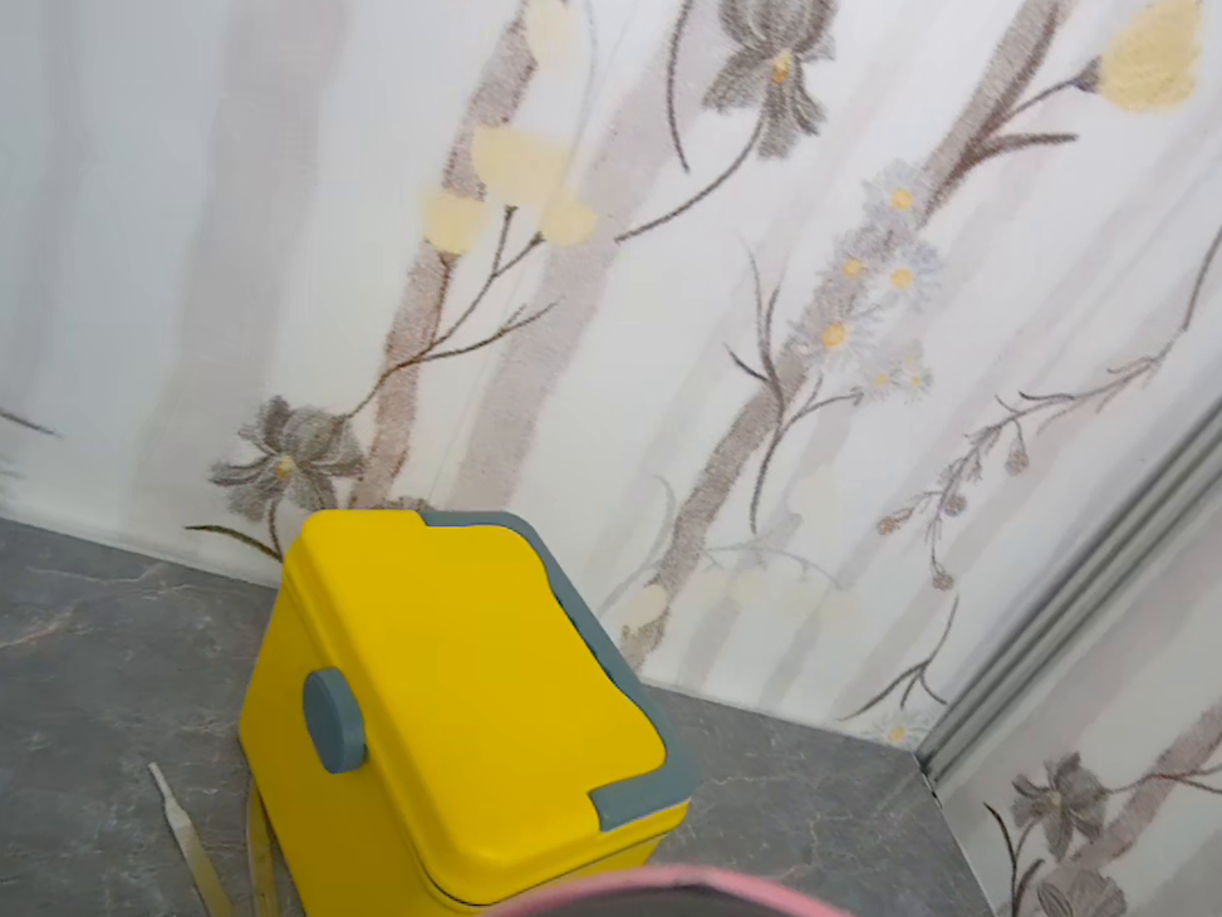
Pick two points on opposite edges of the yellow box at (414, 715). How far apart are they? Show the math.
Physical size ~ 19.6 cm
Edges: (257, 781), (605, 636)
Apparent size = sqrt((605 - 257)**2 + (781 - 636)**2) = 377 px
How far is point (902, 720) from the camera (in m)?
0.88
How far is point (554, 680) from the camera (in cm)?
42.7
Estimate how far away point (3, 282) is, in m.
0.47
